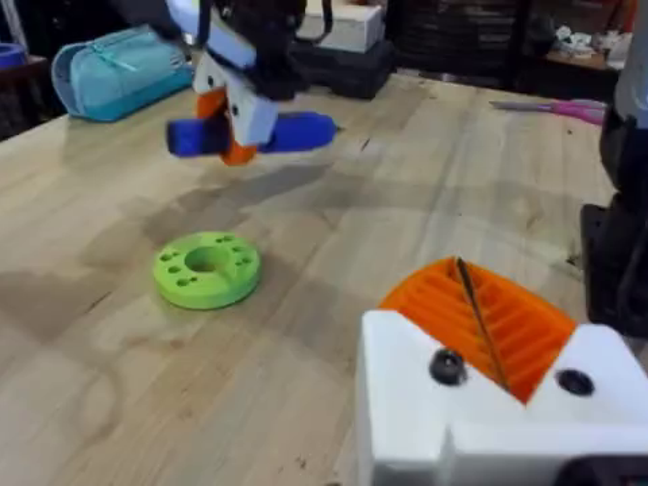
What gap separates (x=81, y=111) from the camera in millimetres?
691

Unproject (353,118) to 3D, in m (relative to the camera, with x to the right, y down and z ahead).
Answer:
(0.045, -0.193, 0.760)

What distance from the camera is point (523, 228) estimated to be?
1.712 feet

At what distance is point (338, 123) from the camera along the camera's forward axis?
2.435ft

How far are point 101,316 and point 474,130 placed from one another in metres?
0.578

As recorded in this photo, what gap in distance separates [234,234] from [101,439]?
8.08 inches

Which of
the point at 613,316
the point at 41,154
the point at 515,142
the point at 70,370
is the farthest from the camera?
the point at 515,142

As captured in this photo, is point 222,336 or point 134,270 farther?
point 134,270

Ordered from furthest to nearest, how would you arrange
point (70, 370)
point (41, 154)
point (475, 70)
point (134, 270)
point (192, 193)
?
point (475, 70) > point (41, 154) > point (192, 193) > point (134, 270) > point (70, 370)

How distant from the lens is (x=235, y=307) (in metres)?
0.409

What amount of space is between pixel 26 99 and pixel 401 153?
7.593 ft

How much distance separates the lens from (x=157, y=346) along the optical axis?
37.1cm

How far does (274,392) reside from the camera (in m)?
0.340

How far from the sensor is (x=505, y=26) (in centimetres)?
147.1

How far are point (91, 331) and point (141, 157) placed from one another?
0.998ft

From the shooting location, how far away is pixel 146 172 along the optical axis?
59.3 cm

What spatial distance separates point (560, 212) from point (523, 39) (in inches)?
38.88

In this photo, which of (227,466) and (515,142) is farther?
(515,142)

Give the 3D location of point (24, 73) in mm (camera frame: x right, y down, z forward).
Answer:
(-733, -415, 1233)

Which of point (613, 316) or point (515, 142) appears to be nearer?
point (613, 316)

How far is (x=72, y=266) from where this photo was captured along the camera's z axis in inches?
17.55

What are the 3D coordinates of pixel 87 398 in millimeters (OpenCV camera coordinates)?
(-158, 104, 333)

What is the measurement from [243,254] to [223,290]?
0.154 feet
